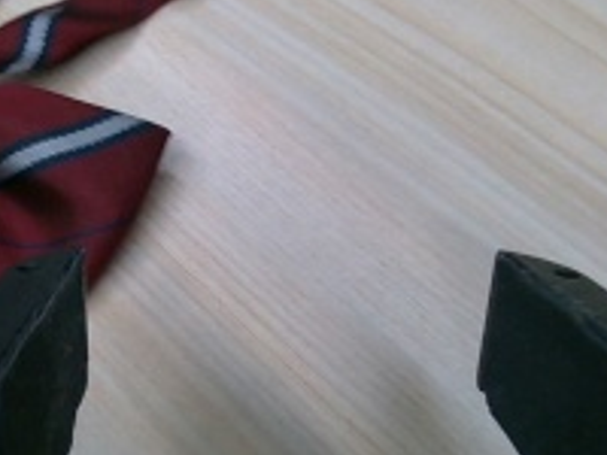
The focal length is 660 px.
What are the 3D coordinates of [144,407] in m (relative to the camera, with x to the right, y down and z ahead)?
(-0.030, 0.034, 0.122)

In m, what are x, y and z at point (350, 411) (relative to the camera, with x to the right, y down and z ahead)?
(0.008, 0.034, 0.125)

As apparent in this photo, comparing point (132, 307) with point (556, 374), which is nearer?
point (556, 374)

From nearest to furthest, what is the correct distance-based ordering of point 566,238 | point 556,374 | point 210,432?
point 556,374
point 210,432
point 566,238

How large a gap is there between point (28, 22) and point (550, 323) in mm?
123

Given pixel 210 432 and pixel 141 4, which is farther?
pixel 141 4

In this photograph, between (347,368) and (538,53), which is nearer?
(347,368)

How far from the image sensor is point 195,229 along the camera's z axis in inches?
5.39

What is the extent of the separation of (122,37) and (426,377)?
102 millimetres

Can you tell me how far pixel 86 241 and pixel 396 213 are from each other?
0.211 ft

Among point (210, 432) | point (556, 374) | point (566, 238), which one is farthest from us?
point (566, 238)

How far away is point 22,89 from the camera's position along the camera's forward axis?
134 millimetres

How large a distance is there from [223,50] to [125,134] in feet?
0.120

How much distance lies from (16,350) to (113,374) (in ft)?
0.200

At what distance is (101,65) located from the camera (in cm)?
15.1

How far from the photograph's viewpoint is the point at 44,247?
0.428 feet

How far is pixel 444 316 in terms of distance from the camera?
133 millimetres

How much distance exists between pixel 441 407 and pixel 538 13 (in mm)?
96

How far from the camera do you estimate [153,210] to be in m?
0.138

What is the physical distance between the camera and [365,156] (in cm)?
14.6

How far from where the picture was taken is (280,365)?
127 mm

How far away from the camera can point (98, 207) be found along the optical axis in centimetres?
13.1

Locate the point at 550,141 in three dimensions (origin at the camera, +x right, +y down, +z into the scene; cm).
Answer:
(5.3, -1.9, 15.0)
